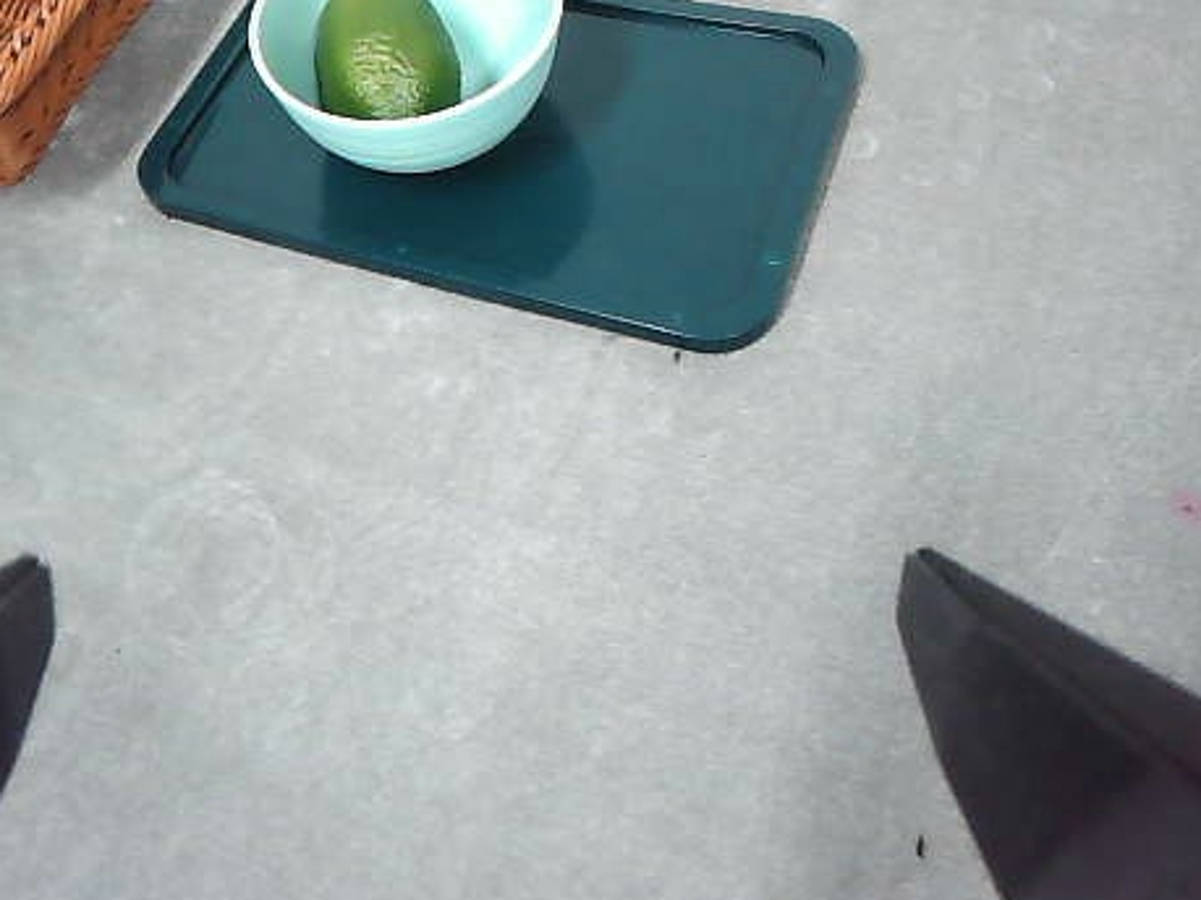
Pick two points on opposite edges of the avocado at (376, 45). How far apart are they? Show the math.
Actual span ≈ 5.3 cm
Opposite edges: (317, 45), (453, 45)
Span in pixels = 453 − 317 = 136 px
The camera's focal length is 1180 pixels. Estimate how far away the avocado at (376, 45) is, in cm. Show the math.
Distance from the camera = focal length × actual span / span in pixels = 1180 × 5.3 / 136 = 46.0 cm
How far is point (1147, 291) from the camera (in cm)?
40.0
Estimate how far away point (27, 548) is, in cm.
40.6
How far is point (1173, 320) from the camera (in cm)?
39.2
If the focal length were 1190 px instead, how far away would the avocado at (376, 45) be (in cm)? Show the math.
Distance from the camera = focal length × actual span / span in pixels = 1190 × 5.3 / 136 = 46.4 cm
